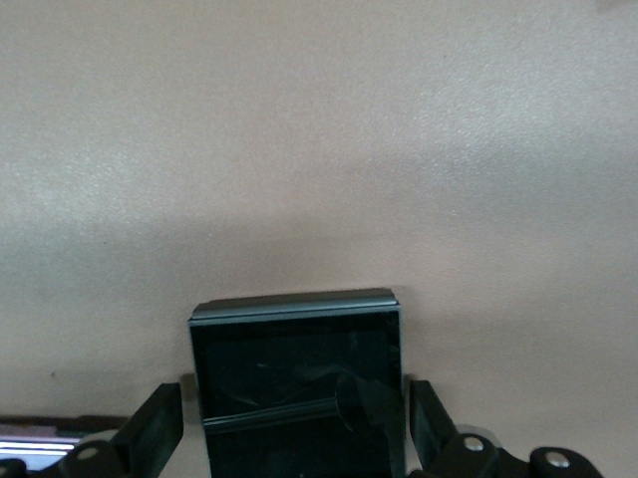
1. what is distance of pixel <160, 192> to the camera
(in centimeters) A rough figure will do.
The distance from the camera to pixel <160, 192> is 14 cm.
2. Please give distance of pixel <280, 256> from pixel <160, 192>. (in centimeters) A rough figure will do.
The estimated distance from pixel <160, 192> to pixel <280, 256> is 5 cm.
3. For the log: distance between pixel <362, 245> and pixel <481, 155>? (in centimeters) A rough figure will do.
As the crow flies, pixel <362, 245> to pixel <481, 155> is 5 cm.
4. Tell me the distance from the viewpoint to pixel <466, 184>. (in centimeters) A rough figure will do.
Seen from the camera, pixel <466, 184> lies at a depth of 14 cm.
